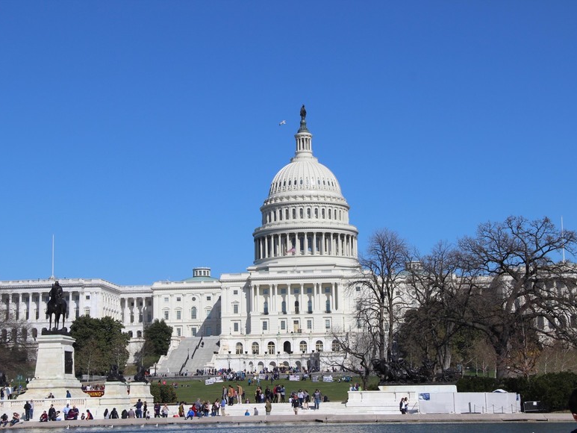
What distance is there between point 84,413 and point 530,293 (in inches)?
970

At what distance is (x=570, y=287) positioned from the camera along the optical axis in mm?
54564

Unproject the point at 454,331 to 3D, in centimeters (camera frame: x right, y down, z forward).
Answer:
(994, 687, 5936)

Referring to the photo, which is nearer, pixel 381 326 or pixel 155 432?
pixel 155 432

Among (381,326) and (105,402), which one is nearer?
(105,402)

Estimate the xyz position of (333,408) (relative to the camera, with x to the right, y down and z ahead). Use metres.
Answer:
(2.39, 10.25, 52.78)

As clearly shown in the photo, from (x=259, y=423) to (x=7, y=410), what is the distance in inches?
539

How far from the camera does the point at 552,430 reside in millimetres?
37169

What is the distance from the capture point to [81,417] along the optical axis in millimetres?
50207

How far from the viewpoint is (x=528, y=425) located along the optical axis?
40638 millimetres

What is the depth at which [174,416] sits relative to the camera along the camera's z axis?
171 ft

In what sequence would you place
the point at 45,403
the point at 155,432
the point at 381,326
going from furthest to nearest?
the point at 381,326 → the point at 45,403 → the point at 155,432

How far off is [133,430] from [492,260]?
23529 millimetres

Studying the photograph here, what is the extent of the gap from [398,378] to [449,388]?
3497 mm

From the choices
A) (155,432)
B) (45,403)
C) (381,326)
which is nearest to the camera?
(155,432)

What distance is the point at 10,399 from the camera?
179 ft

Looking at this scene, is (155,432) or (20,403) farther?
(20,403)

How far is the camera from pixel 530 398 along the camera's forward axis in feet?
158

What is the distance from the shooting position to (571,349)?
252 feet

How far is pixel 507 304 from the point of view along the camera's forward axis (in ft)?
177

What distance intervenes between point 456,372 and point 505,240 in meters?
8.24

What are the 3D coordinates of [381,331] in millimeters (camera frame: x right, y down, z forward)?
(6933, 8582, 74112)

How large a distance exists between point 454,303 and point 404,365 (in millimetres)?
6293
